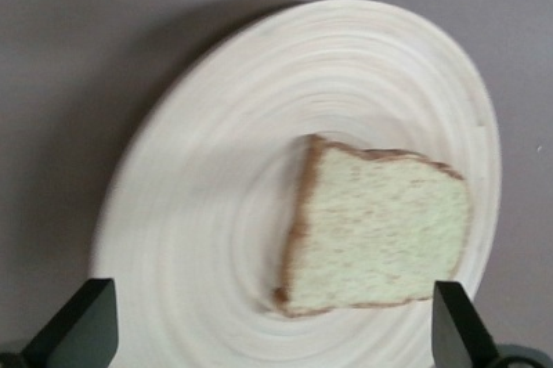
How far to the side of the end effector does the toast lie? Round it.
Probably 6 centimeters to the right.

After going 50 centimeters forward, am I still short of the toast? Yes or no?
no

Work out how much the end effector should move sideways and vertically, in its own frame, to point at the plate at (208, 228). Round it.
It's 5 centimeters to the left and 2 centimeters down.

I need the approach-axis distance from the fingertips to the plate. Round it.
15 centimeters from the fingertips.

